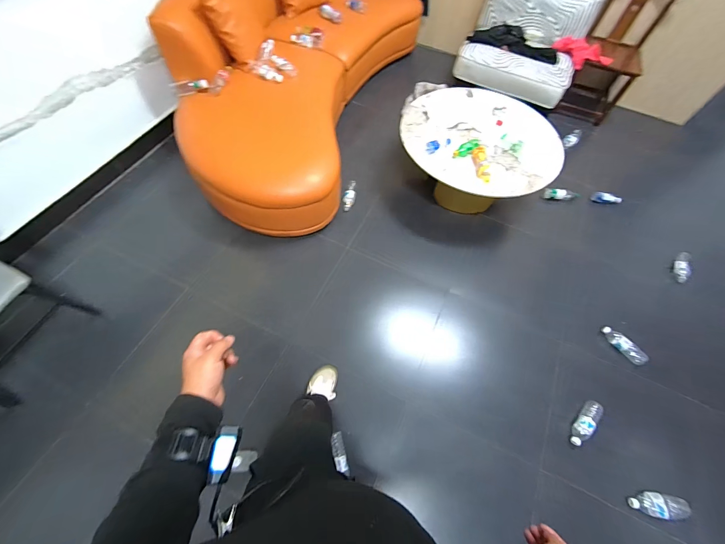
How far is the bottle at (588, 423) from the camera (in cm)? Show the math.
Endpoints: (598, 403), (573, 445)
Physical span ≈ 20.9 cm
Apparent span = √((598 - 573)² + (445 - 403)²) = 49 px
Focal length ≈ 320 px
Distance from the camera = focal length × physical span / apparent span = 320 × 20.9 / 49 = 136.5 cm
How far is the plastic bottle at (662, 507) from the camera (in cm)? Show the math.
Endpoints: (626, 498), (691, 513)
Physical span ≈ 25.8 cm
Apparent span = √((691 - 626)² + (513 - 498)²) = 67 px
Distance from the camera = focal length × physical span / apparent span = 320 × 25.8 / 67 = 123.2 cm
